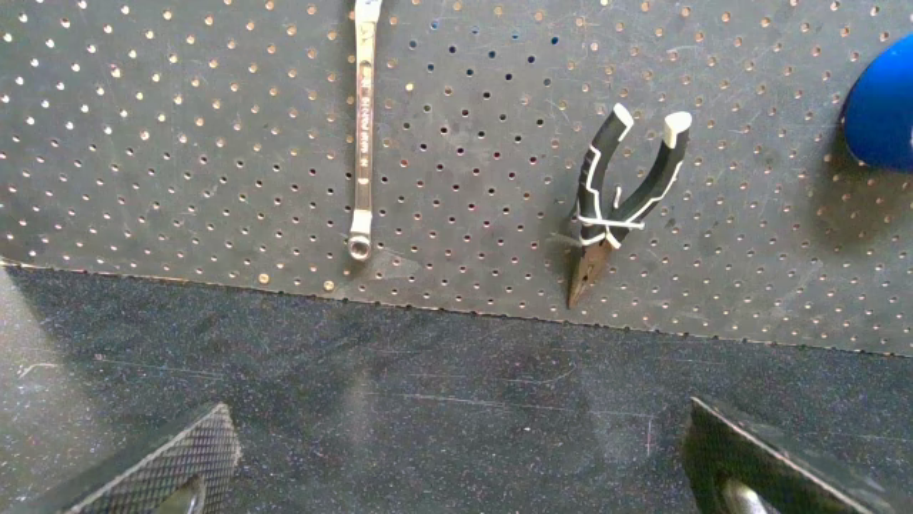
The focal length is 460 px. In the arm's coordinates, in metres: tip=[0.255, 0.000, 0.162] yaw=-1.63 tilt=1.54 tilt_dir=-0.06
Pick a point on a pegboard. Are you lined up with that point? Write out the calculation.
Pegboard: at (179, 109)
Going straight down, the gripper lands: below the picture
Error right in the picture ≈ -0.200 m
Error up in the picture ≈ 0.245 m
Picture right, in the arm's axes = (cos(yaw), sin(yaw)) = (cos(-1.63), sin(-1.63)) = (-0.059, -0.998)
Picture up, in the arm's axes = (-sin(yaw), cos(yaw)) = (0.998, -0.059)
Move = error right × picture right + error up × picture up = -0.200 × (-0.059, -0.998) + 0.245 × (0.998, -0.059) = (0.256, 0.185) m
New position = tip + move = (0.255, 0.000) + (0.256, 0.185) = (0.511, 0.185) m
Distance to move = √(0.256² + 0.185²) = 0.316 m
Lined up (within 0.02 m)? 0.316 ≥ 0.02, so no
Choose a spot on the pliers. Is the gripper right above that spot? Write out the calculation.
Pliers: at (609, 222)
Going straight down, the gripper lands: below the picture
Error right in the picture ≈ 0.102 m
Error up in the picture ≈ 0.224 m
Picture right, in the arm's axes = (cos(yaw), sin(yaw)) = (cos(-1.63), sin(-1.63)) = (-0.059, -0.998)
Picture up, in the arm's axes = (-sin(yaw), cos(yaw)) = (0.998, -0.059)
Move = error right × picture right + error up × picture up = 0.102 × (-0.059, -0.998) + 0.224 × (0.998, -0.059) = (0.218, -0.115) m
New position = tip + move = (0.255, 0.000) + (0.218, -0.115) = (0.473, -0.115) m
Distance to move = √(0.218² + (-0.115)²) = 0.246 m
Lined up (within 0.02 m)? 0.246 ≥ 0.02, so no
